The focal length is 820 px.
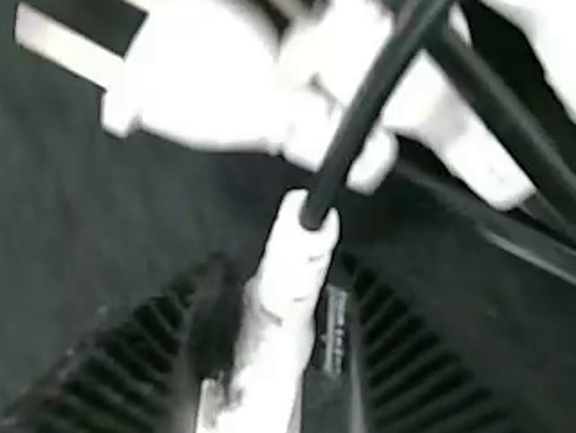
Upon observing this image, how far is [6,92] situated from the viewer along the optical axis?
0.413 feet

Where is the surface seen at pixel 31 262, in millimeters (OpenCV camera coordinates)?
(-42, 8, 139)

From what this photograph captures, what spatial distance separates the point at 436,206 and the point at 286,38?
3.4cm

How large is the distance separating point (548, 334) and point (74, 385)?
0.071m

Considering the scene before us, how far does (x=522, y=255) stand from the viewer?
12.0 centimetres

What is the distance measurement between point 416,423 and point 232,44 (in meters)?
0.052

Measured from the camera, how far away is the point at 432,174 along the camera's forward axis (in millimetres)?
118

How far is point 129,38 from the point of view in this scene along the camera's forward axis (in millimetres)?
118

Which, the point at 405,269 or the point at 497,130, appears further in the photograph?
the point at 405,269

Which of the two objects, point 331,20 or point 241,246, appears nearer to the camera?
point 331,20

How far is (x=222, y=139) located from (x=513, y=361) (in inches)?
2.31

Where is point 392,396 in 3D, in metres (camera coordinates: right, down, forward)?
(0.012, 0.021, 0.099)

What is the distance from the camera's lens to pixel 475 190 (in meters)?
0.115

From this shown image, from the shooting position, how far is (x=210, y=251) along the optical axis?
0.131m

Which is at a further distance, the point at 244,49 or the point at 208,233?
the point at 208,233

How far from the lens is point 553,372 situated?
0.130m

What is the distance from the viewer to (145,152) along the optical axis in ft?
0.412

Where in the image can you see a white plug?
(251, 379)
